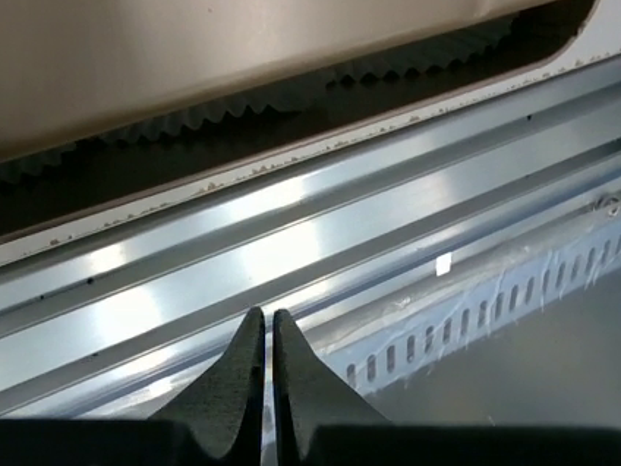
Depth of the surface at (535,224) from the viewer (inches)? Answer in a sentence.

It's about 11 inches away.

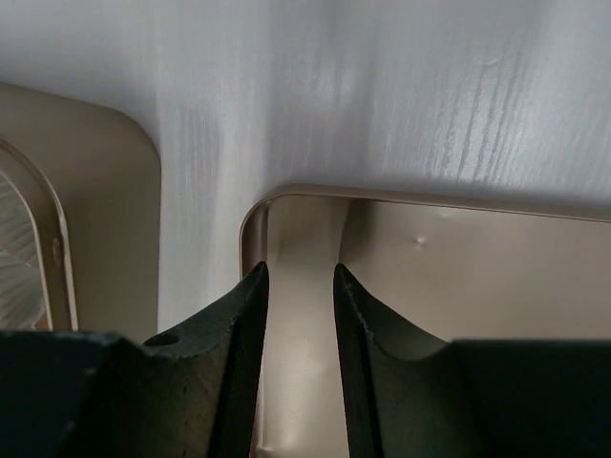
Depth of the surface at (27,20) from the viewer (inches)? Answer in a sentence.

It's about 5 inches away.

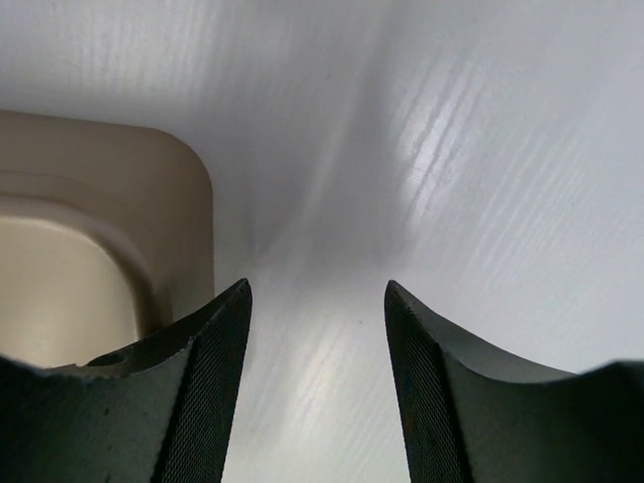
Depth of the surface at (237,417) from the viewer (inches)? Answer in a sentence.

It's about 8 inches away.

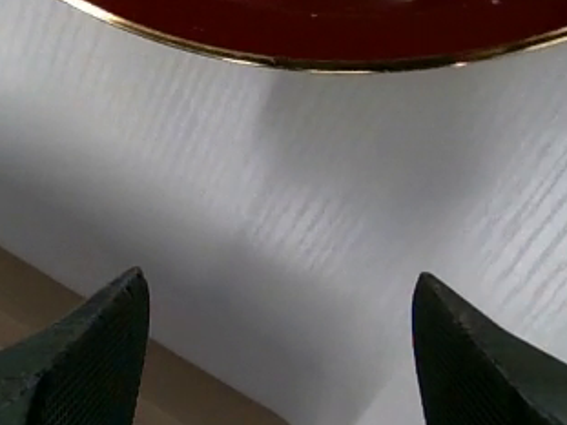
Depth of the surface at (119,259) from the viewer (inches)? Answer in a sentence.

It's about 9 inches away.

